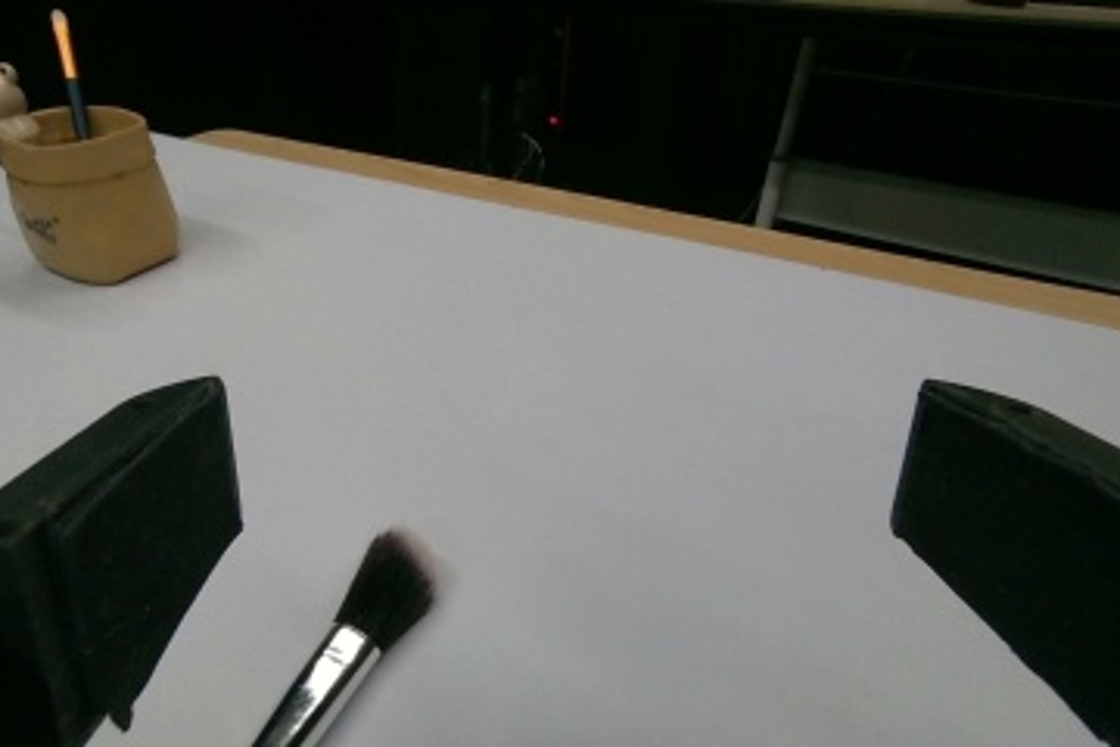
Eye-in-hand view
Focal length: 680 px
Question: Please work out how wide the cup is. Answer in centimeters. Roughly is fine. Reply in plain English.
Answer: The real-world width of the cup is close to 8 cm.

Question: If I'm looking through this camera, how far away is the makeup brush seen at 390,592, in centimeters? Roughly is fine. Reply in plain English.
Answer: The makeup brush seen at 390,592 lies at roughly 19 cm from the camera.

